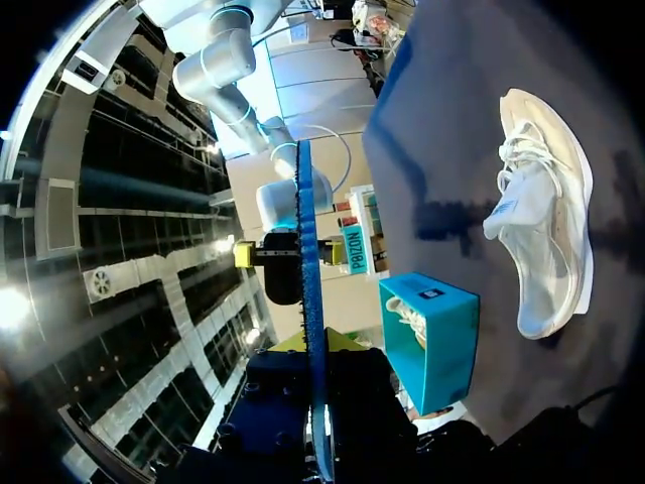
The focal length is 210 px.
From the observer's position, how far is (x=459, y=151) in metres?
0.328

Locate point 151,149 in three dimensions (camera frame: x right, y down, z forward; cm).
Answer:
(-438.3, -252.7, 379.1)

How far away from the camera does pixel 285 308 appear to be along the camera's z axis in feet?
8.398

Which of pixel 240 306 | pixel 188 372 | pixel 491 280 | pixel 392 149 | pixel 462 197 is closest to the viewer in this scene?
pixel 491 280

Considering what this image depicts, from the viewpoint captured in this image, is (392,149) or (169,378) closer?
(392,149)

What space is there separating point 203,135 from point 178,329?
19.810 ft

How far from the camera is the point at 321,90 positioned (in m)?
1.925

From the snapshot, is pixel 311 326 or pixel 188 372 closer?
pixel 311 326

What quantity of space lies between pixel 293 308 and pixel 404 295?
7.335 feet

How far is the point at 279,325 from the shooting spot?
2.602 m

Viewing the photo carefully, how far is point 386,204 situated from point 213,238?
6.490 meters

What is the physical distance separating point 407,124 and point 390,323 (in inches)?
25.72

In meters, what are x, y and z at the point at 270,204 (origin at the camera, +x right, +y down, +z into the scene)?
(-0.109, -0.093, 0.450)

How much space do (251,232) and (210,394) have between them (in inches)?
214.03

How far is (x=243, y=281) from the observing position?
23.304 ft

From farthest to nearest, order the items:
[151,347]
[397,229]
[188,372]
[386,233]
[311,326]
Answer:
[188,372] → [151,347] → [386,233] → [397,229] → [311,326]

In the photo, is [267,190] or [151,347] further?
[151,347]

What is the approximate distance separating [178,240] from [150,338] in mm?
2665

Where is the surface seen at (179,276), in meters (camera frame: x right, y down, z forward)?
(-3.653, 0.771, 4.636)

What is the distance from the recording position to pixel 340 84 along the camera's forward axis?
1.921 metres

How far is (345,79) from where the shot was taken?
191.0 cm

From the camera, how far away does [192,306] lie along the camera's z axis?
16.074 feet

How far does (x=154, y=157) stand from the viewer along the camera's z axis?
392.7 centimetres
